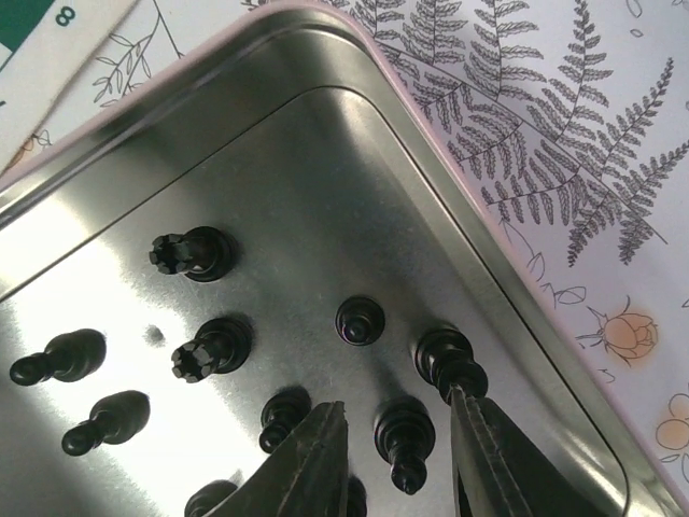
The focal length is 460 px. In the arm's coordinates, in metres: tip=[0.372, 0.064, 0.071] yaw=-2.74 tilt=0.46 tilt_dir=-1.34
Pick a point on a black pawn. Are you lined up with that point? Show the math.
Black pawn: at (70, 360)
Spot straight below the gripper: (398, 367)
Gap right in the image: about -0.099 m
Gap up in the image: about 0.006 m
Image right, in the arm's axes = (cos(yaw), sin(yaw)) = (cos(-2.74), sin(-2.74)) = (-0.920, -0.391)
Image up, in the arm's axes = (-sin(yaw), cos(yaw)) = (0.391, -0.920)
Move = gap right * image right + gap up * image up = -0.099 * (-0.920, -0.391) + 0.006 * (0.391, -0.920) = (0.093, 0.033) m
Goal = tip + move = (0.372, 0.064) + (0.093, 0.033) = (0.465, 0.097) m
Length of the move = sqrt(0.093^2 + 0.033^2) = 0.099 m
Lined up (within 0.02 m)? 0.099 >= 0.02, so no
